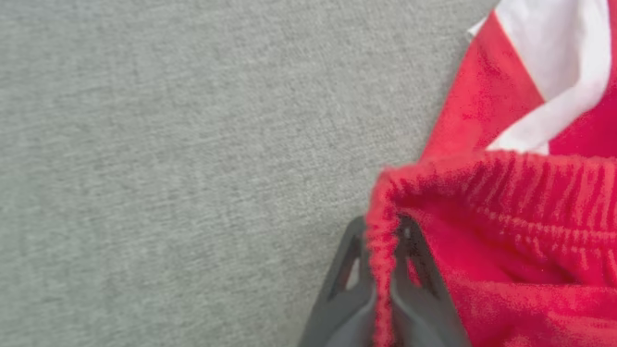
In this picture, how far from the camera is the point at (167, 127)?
156 millimetres.

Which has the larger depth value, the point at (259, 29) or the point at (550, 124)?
The point at (259, 29).

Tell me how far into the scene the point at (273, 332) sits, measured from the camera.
131 millimetres.

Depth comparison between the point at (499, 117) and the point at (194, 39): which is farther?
The point at (194, 39).

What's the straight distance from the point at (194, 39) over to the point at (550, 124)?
122 millimetres.

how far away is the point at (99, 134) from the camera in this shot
156 millimetres.

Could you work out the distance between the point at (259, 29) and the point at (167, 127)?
48 millimetres.

